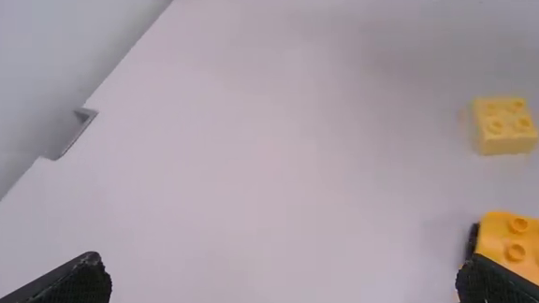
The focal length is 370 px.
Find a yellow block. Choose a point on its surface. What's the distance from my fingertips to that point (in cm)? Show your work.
Where the fingertips would meet: at (281, 273), depth: about 9.5 cm
Yellow block: at (505, 130), depth: about 24.3 cm
Ahead = object depth - fingertip depth = 24.3 - 9.5 = 14.8 cm
Right of the fingertips: about 15.1 cm
Down from the fingertips: about -4.2 cm
Total distance = sqrt(ahead^2 + right^2 + down^2) = sqrt(14.8^2 + 15.1^2 + (-4.2)^2) = 21.6 cm
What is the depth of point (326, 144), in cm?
29.4
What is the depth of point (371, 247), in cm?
23.8
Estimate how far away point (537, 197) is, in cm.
23.1
